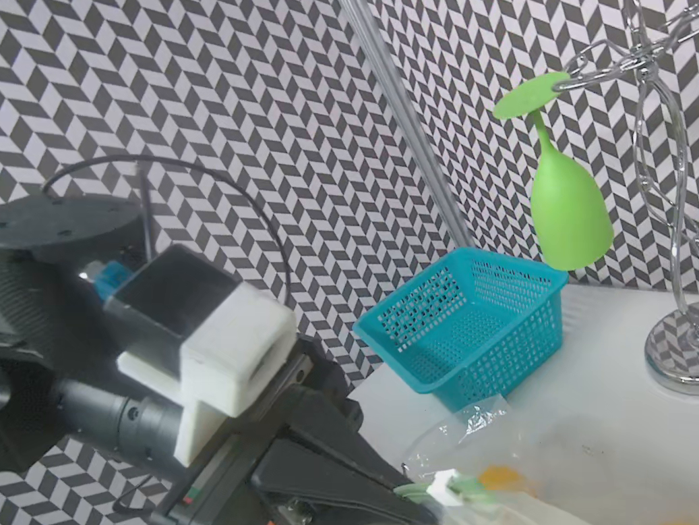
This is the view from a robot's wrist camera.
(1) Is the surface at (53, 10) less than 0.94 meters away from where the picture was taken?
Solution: Yep
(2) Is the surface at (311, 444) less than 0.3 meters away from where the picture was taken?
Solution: Yep
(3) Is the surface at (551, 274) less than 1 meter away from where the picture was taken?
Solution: Yep
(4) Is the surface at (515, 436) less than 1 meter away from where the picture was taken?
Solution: Yep
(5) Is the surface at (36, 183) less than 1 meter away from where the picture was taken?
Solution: Yep
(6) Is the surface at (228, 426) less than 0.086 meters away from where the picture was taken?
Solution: Nope
